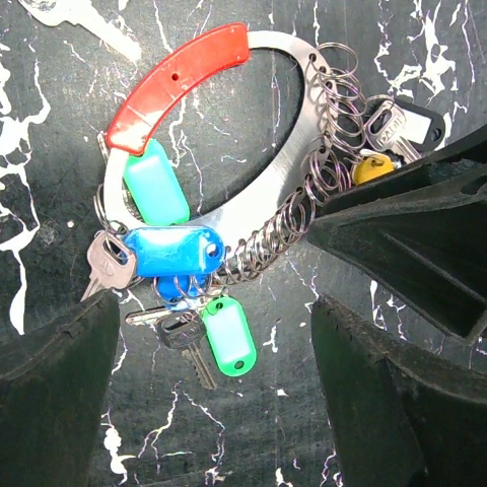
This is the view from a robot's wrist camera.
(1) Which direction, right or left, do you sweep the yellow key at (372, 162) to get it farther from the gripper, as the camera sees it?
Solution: right
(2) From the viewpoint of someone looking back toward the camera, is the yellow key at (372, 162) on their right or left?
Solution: left
